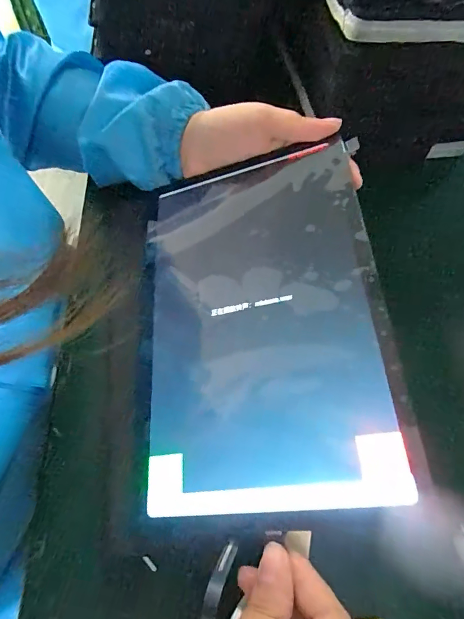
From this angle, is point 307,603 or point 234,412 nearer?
point 307,603

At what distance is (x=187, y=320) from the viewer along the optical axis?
0.839ft

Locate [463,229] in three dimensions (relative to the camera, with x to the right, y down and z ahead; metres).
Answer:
(0.218, -0.075, 0.370)

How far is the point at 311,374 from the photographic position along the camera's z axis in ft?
0.701

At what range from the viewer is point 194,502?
208 mm

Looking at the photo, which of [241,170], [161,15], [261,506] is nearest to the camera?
[261,506]

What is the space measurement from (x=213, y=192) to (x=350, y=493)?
217 mm

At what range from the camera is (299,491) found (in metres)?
0.194

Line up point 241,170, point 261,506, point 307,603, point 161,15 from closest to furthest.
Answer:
point 307,603, point 261,506, point 241,170, point 161,15

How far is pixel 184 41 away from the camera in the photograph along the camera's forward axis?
35.1 centimetres

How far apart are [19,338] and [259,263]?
0.175m

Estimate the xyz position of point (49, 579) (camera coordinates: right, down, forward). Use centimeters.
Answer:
(-10.2, 15.2, 22.2)

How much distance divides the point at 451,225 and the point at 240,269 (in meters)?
0.244

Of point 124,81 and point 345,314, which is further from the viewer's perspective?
point 124,81

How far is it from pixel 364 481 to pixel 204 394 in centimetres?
9.8

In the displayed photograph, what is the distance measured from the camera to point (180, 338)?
25.3 cm

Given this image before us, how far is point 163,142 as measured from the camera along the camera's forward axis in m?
0.300

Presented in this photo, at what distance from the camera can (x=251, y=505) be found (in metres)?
0.199

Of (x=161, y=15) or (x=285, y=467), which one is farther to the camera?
(x=161, y=15)

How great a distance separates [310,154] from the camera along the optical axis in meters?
0.276

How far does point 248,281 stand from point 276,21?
0.236 meters

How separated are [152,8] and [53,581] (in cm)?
42.6

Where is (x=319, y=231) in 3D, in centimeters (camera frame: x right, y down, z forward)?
(5.5, -4.9, 24.8)
